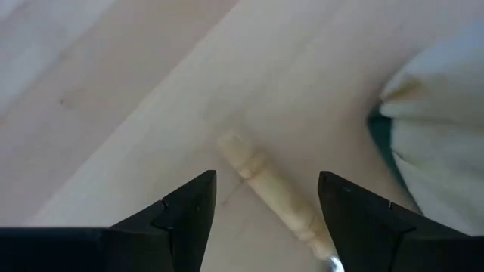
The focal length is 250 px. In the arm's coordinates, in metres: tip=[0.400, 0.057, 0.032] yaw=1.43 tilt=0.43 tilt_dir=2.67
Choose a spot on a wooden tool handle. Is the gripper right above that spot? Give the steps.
Wooden tool handle: pixel (265, 178)
Where the gripper would land: (254, 174)
Offset right in the image: about 0.007 m
Offset up in the image: about -0.003 m
Image right, in the arm's axes = (cos(yaw), sin(yaw)) = (cos(1.43), sin(1.43)) = (0.140, 0.990)
Image up, in the arm's axes = (-sin(yaw), cos(yaw)) = (-0.990, 0.140)
Move = offset right * image right + offset up * image up = 0.007 * (0.140, 0.990) + (-0.003) * (-0.990, 0.140) = (0.004, 0.007) m
New position = tip + move = (0.400, 0.057) + (0.004, 0.007) = (0.404, 0.064) m
Length of the move = sqrt(0.004^2 + 0.007^2) = 0.008 m
Lined up (within 0.02 m)? 0.008 < 0.02, so yes
